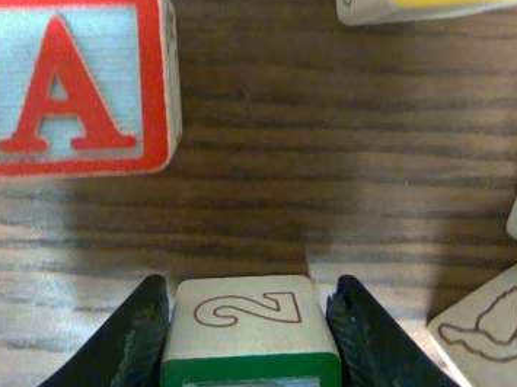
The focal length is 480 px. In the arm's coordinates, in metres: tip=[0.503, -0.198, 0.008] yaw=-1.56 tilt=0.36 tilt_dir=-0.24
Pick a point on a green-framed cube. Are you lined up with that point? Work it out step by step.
Green-framed cube: pixel (248, 326)
Going straight down, the gripper lands at: (239, 304)
Offset right in the picture ≈ 0.000 m
Offset up in the picture ≈ 0.003 m
Picture right, in the arm's axes = (cos(yaw), sin(yaw)) = (cos(-1.56), sin(-1.56)) = (0.011, -1.000)
Picture up, in the arm's axes = (-sin(yaw), cos(yaw)) = (1.000, 0.011)
Move = offset right × picture right + offset up × picture up = 0.000 × (0.011, -1.000) + 0.003 × (1.000, 0.011) = (0.003, 0.000) m
New position = tip + move = (0.503, -0.198) + (0.003, 0.000) = (0.506, -0.198) m
Distance to move = √(0.003² + 0.000²) = 0.003 m
Lined up (within 0.02 m)? 0.003 < 0.02, so yes
